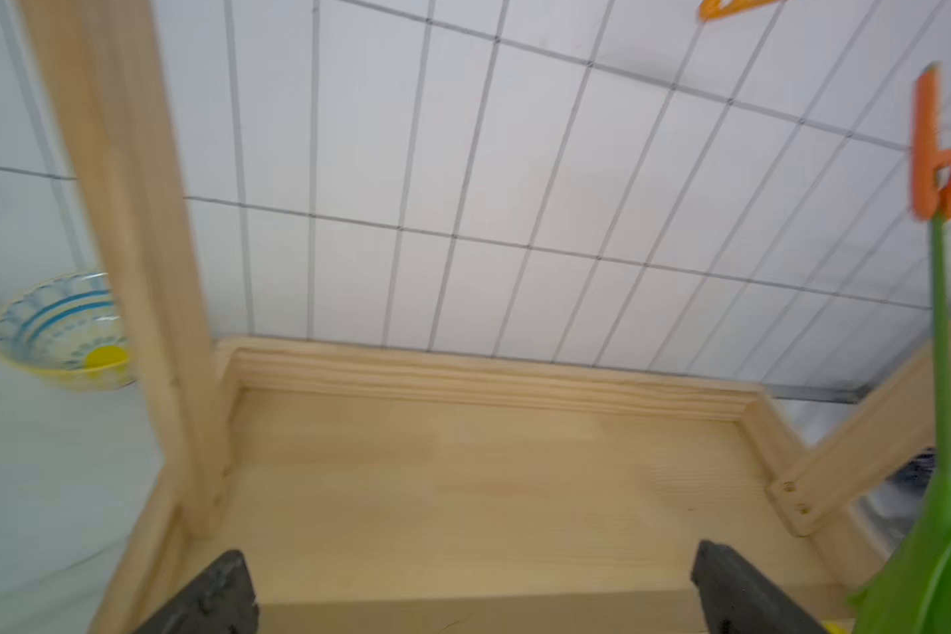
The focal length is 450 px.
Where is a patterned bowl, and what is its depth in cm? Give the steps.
Position in the image: (55, 333)
Opposite edges: (41, 284), (70, 388)
Size in the image = √((70 − 41)² + (388 − 284)²) = 108 px
True size ≈ 7.7 cm
Depth = focal length × true size ÷ size in the image = 450 × 7.7 ÷ 108 = 32.1 cm
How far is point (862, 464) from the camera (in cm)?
32.8
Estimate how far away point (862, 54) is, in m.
0.368
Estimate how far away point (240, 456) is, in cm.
33.5
